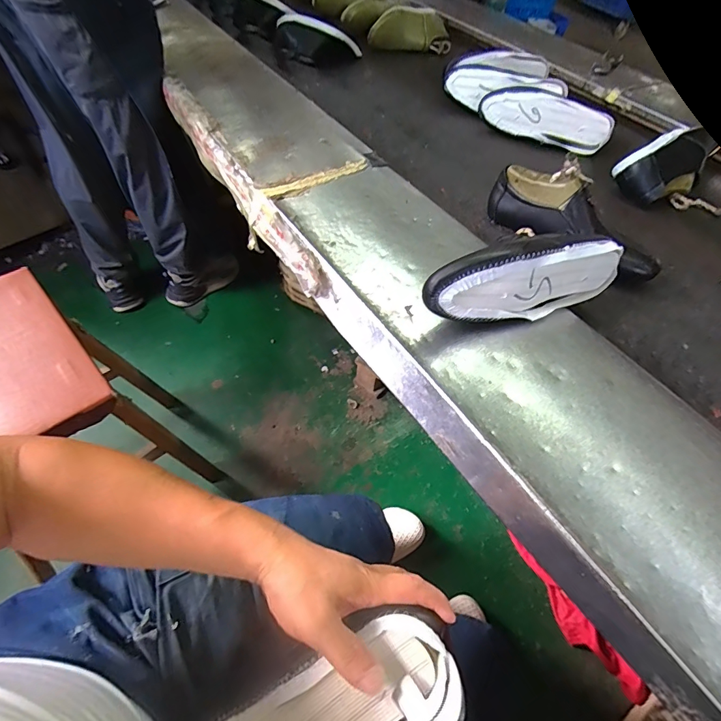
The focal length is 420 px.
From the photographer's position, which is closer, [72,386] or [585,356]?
[585,356]

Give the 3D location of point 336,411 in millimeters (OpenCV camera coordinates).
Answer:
(-69, 148, 1206)

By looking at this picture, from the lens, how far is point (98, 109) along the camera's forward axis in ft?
2.986

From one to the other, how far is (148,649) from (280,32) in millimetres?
1284

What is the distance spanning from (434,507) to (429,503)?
0.052 feet

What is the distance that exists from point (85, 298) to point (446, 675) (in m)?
1.645

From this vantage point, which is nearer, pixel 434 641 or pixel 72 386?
pixel 434 641

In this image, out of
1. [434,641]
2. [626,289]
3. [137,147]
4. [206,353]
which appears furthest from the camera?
[206,353]

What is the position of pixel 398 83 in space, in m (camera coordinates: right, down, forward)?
(0.097, -0.701, 1.054)

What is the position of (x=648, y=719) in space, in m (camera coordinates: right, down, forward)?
(0.526, 0.654, 0.759)

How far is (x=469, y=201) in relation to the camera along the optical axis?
0.749 m

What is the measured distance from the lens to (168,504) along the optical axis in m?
0.321

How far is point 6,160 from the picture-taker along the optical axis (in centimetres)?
127.2

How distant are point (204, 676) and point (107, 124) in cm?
110.1

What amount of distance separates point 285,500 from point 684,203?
87.2cm

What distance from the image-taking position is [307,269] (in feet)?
1.864

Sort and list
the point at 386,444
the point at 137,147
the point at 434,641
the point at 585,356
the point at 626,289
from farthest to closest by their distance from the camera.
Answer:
the point at 386,444, the point at 137,147, the point at 626,289, the point at 585,356, the point at 434,641

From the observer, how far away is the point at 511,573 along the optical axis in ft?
3.192

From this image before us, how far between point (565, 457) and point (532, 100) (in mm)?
794

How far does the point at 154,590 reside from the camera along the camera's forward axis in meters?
0.407

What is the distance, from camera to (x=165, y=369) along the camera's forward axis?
1260 millimetres

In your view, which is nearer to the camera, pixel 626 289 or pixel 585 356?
pixel 585 356

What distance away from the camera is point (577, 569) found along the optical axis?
35.0cm
